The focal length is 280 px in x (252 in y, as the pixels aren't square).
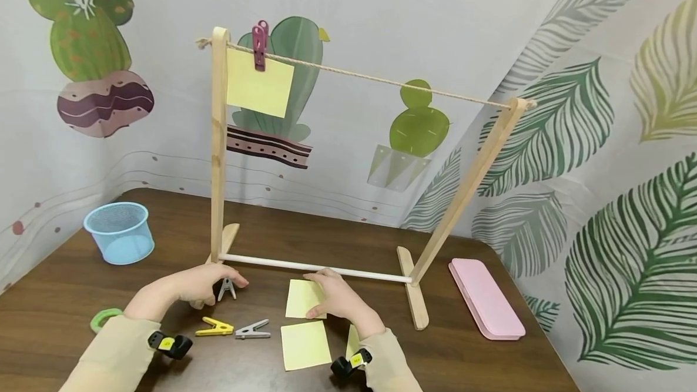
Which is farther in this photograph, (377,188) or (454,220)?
(377,188)

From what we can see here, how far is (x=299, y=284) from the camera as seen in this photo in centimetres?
54.9

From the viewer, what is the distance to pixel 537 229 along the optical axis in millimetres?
689

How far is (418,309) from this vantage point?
571 mm

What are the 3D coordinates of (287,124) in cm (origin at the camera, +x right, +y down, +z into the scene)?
(-12.6, -16.4, 56.9)

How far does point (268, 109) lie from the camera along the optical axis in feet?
1.194

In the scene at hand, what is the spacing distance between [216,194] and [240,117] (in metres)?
0.214

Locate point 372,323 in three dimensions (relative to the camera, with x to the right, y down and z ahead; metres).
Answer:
(0.038, 0.228, 0.448)

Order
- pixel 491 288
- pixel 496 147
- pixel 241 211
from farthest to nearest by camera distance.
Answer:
pixel 241 211 → pixel 491 288 → pixel 496 147

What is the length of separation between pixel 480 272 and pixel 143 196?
2.820ft

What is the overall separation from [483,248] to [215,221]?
0.718 meters

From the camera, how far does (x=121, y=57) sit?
19.10 inches

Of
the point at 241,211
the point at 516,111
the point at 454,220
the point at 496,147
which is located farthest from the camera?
the point at 241,211

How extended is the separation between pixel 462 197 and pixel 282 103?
319 millimetres

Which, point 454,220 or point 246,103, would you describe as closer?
point 246,103

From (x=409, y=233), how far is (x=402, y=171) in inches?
9.49

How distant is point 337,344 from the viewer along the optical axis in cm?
48.7

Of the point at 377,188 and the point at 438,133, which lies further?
the point at 377,188

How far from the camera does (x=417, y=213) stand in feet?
2.509

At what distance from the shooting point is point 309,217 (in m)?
0.750

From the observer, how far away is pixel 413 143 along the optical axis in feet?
1.926

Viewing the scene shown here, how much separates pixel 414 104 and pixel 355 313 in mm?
430

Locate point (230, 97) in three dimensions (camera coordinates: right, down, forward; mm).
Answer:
(-152, -142, 352)
